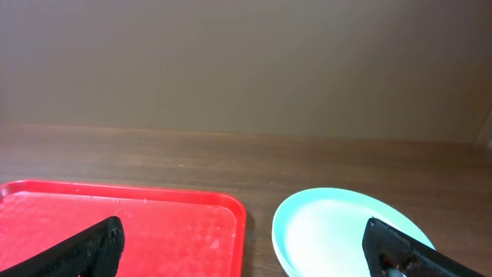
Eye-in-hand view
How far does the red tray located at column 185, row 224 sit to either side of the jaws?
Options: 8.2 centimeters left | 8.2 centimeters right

8.2 centimeters left

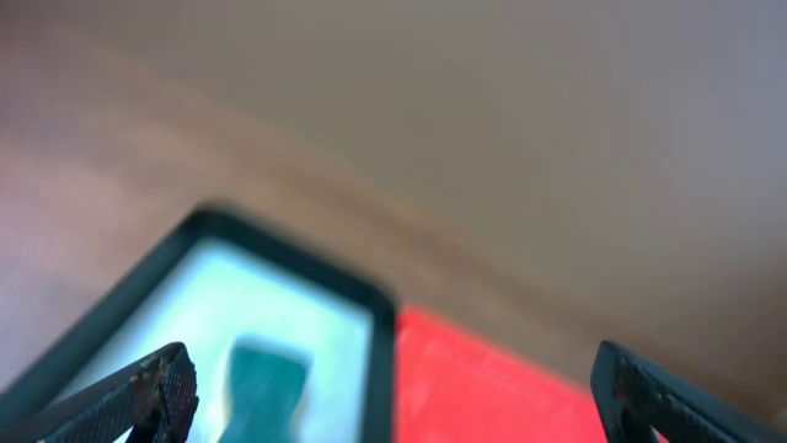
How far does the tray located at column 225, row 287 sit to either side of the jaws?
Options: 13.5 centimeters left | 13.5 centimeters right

13.5 centimeters left

